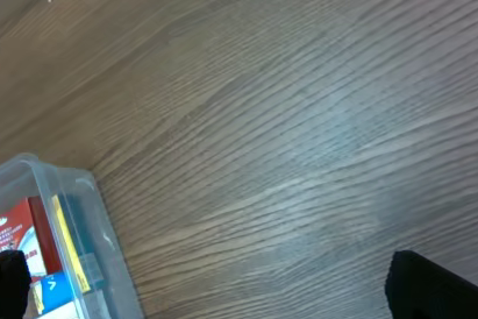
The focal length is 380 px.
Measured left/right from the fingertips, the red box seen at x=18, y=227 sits 0.204 m left.
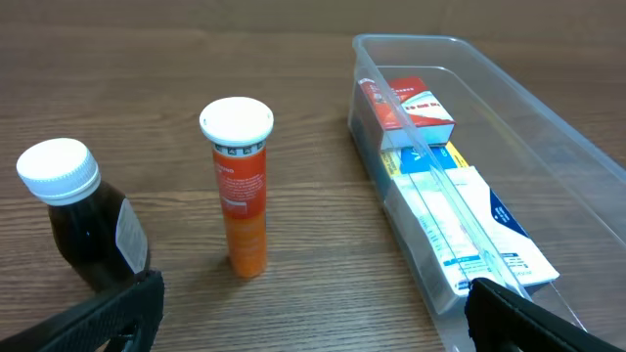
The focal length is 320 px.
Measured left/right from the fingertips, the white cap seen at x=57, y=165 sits 0.121 m left.
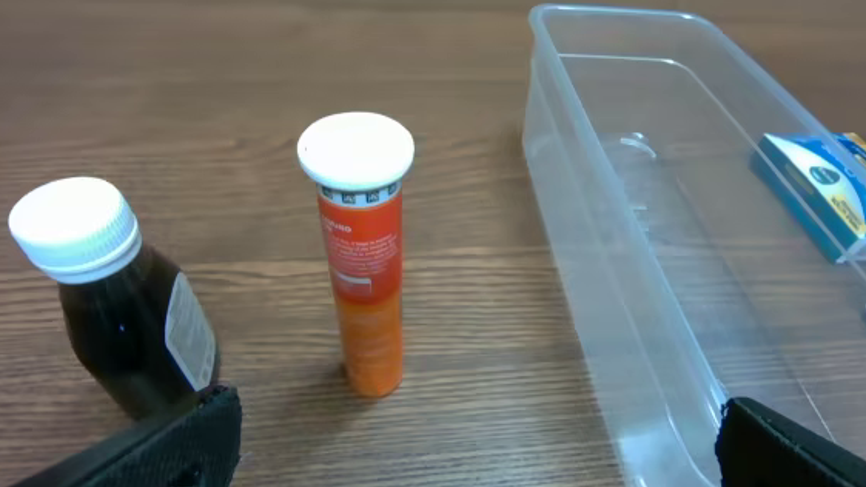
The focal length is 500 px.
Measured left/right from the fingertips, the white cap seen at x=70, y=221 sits 0.122 m left.
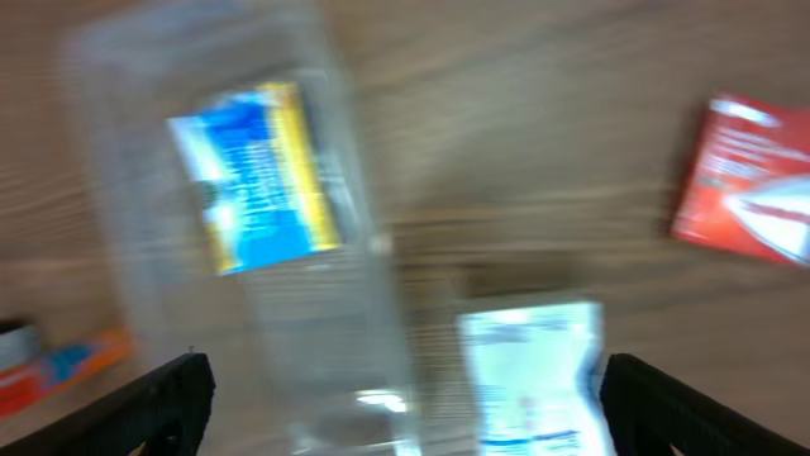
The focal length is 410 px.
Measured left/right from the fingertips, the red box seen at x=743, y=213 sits 0.201 m right.
